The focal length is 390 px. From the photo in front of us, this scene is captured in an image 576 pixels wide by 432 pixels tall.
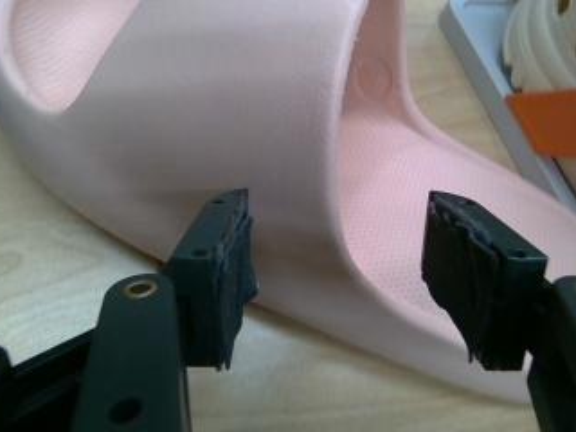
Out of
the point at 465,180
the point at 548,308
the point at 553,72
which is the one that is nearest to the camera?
the point at 548,308

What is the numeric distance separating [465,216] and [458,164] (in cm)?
8.3

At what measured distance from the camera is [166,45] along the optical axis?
0.113 m

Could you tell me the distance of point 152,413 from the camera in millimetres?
47

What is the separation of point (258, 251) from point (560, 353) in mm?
73

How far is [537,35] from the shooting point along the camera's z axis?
7.69 inches

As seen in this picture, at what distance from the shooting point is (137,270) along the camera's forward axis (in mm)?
139

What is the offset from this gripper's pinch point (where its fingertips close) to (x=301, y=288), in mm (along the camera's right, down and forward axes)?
(-8, 16, 13)

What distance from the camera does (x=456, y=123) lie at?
0.673 feet

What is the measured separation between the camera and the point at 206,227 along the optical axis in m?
0.081

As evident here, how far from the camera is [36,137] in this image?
5.01 inches

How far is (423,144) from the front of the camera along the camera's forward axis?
6.33 inches

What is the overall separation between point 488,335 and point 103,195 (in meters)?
0.116

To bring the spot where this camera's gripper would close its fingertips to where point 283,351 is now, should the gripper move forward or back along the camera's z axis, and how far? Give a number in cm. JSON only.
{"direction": "forward", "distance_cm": 2.4}

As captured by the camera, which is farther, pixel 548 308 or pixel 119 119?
pixel 119 119

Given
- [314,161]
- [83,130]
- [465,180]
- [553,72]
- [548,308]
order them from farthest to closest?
[553,72] → [465,180] → [83,130] → [314,161] → [548,308]

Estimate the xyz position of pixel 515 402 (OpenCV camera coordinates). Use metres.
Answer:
(0.087, 0.071, 0.145)

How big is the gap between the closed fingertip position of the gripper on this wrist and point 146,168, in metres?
0.059

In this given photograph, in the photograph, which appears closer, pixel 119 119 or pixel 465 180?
pixel 119 119

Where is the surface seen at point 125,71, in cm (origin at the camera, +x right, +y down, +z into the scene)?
(-4.8, -4.3, 11.6)

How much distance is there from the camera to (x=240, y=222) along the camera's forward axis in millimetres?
88

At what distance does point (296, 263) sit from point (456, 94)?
158 mm

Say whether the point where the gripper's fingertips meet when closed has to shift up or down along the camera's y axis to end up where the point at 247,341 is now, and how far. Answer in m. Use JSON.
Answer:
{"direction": "down", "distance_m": 0.036}

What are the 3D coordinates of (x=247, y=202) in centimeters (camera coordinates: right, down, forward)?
(-1.0, -0.4, 10.2)

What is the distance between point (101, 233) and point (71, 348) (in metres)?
0.083

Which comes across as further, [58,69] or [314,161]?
[58,69]
